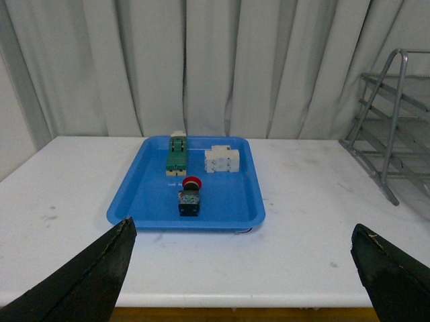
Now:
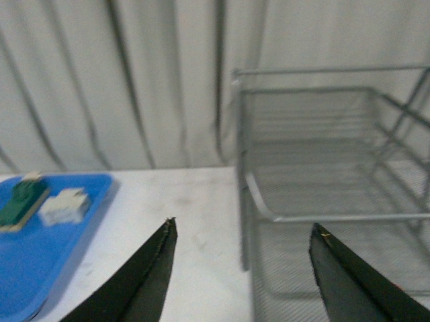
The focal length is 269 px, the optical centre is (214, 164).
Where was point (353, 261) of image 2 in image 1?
on the gripper
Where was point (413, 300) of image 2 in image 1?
on the gripper
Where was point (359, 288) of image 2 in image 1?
on the gripper
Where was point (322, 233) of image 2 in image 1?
on the gripper
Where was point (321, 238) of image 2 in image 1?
on the gripper
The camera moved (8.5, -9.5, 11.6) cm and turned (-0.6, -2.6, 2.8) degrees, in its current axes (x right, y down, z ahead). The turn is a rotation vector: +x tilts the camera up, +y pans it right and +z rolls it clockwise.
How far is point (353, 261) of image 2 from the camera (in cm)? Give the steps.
Same point in image 1: it moves with the camera, so can't triangulate
Estimated depth ≈ 7.7 cm
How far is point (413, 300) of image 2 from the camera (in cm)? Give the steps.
Same point in image 1: it moves with the camera, so can't triangulate
Estimated depth ≈ 6.6 cm
